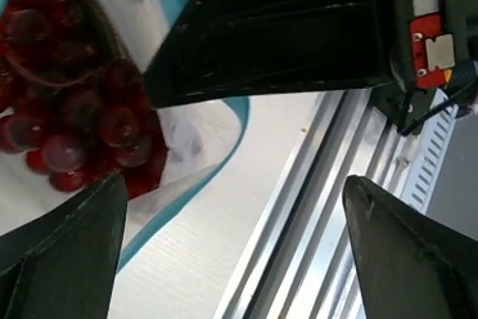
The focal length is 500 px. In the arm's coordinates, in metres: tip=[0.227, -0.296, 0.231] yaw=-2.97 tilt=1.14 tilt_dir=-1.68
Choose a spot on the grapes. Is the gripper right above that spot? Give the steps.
Grapes: at (63, 108)
Where the gripper would land: (70, 205)
Offset right in the picture ≈ -0.030 m
Offset up in the picture ≈ 0.042 m
Picture right, in the arm's axes = (cos(yaw), sin(yaw)) = (cos(-2.97), sin(-2.97)) = (-0.985, -0.171)
Picture up, in the arm's axes = (-sin(yaw), cos(yaw)) = (0.171, -0.985)
Move = offset right × picture right + offset up × picture up = -0.030 × (-0.985, -0.171) + 0.042 × (0.171, -0.985) = (0.037, -0.036) m
Target = tip + move = (0.227, -0.296) + (0.037, -0.036) = (0.264, -0.332) m
Length of the move = √(0.037² + (-0.036)²) = 0.052 m
Lined up (within 0.02 m)? 0.052 ≥ 0.02, so no
